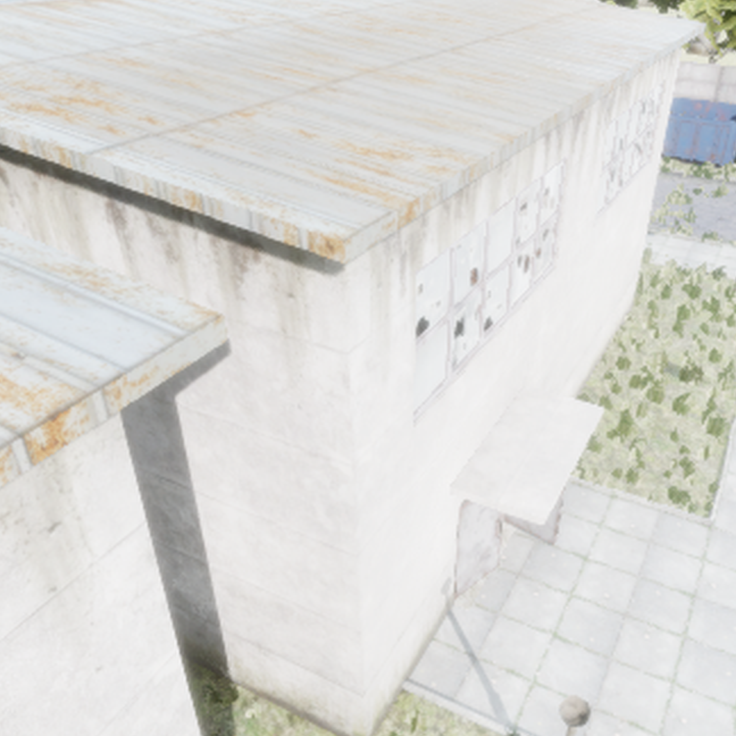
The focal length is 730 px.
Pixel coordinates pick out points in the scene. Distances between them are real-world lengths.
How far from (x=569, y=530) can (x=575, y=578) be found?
4.10ft

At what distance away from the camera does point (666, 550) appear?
13.6 m

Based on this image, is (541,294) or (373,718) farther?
(541,294)

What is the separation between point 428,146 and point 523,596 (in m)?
8.46

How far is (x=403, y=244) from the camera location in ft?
24.6

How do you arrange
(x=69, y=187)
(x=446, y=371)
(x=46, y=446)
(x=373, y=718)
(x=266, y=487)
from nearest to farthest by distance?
(x=46, y=446) < (x=69, y=187) < (x=266, y=487) < (x=446, y=371) < (x=373, y=718)

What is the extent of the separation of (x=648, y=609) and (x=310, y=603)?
6551mm

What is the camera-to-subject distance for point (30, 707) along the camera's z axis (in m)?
4.70

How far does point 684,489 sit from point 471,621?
19.5ft

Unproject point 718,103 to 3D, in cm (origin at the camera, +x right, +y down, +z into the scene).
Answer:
(1889, -1418, 3754)

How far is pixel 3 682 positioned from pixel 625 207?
16.5 metres

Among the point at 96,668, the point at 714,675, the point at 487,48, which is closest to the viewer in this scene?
the point at 96,668

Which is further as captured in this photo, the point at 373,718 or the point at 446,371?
the point at 373,718

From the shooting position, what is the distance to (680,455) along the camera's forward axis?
16033 millimetres

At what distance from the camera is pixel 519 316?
11.8 meters

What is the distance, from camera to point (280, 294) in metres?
7.16

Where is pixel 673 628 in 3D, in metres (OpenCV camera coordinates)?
(5.31, 4.51, 12.06)

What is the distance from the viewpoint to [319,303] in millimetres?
6957

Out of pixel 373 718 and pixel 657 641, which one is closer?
pixel 373 718

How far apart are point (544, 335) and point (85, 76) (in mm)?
8539

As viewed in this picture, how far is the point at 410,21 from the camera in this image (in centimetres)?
1402

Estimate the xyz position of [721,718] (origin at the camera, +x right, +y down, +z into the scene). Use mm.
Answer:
(5439, 5392, 10600)

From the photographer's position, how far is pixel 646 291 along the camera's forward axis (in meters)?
23.1
